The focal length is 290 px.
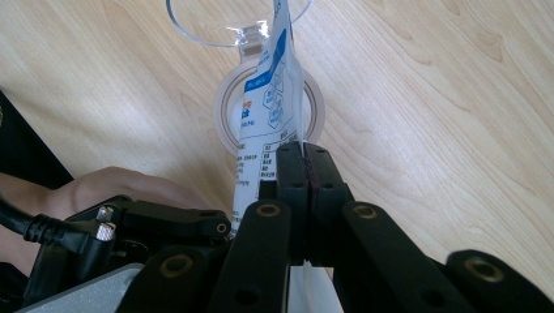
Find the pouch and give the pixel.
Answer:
(268, 111)

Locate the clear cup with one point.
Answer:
[225,30]

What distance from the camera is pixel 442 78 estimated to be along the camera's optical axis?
0.975 ft

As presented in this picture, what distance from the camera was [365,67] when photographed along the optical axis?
0.967 ft

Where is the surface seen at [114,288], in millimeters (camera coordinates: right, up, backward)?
(-52, -42, -90)

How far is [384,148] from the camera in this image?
0.295 m

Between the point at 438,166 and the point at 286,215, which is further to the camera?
the point at 438,166

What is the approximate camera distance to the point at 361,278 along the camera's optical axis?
0.064 meters

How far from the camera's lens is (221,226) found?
15.7 centimetres

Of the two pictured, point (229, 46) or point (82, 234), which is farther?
point (229, 46)

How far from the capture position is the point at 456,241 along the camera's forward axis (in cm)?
29.8

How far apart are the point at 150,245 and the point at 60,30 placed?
10.81 inches

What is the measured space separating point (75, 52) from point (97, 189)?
7.59 inches

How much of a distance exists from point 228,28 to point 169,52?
2.57 inches

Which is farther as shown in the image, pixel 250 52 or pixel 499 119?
pixel 499 119

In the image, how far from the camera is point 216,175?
0.290 m

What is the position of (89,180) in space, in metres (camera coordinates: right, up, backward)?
(-0.117, -0.015, -0.177)

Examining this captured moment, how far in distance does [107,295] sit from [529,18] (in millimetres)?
429

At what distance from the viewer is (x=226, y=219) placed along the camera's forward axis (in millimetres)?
157
